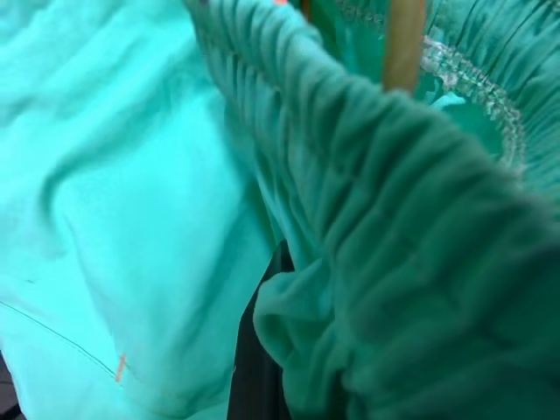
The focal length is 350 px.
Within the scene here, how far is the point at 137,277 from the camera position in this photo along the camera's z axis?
123 millimetres

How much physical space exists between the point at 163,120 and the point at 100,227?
4.8 cm

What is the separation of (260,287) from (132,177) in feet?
0.279

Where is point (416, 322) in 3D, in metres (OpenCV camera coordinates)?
(0.022, 0.018, 0.055)

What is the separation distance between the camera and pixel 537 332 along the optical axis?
0.047m

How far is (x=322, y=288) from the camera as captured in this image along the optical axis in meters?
0.069

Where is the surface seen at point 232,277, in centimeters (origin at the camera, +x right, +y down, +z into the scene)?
(-1.4, 2.2, 11.4)

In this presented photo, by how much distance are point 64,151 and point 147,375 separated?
0.300 feet

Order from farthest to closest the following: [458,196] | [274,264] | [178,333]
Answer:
1. [178,333]
2. [274,264]
3. [458,196]

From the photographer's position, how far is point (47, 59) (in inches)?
5.70

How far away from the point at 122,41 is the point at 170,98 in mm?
35

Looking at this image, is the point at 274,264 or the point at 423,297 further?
the point at 274,264

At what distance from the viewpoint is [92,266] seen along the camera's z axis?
0.425 feet

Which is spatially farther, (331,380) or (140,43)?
(140,43)

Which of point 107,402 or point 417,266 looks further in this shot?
point 107,402

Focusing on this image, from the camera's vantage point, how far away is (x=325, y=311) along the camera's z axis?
6.7 centimetres

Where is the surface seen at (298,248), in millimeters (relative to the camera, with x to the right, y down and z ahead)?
(5, 9, 80)

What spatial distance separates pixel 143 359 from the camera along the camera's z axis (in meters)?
0.119

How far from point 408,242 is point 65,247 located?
0.132 metres

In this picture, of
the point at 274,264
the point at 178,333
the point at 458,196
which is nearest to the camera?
the point at 458,196

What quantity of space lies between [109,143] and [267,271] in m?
0.096

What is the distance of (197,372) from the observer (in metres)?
0.112

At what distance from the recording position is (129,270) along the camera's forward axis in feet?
0.410
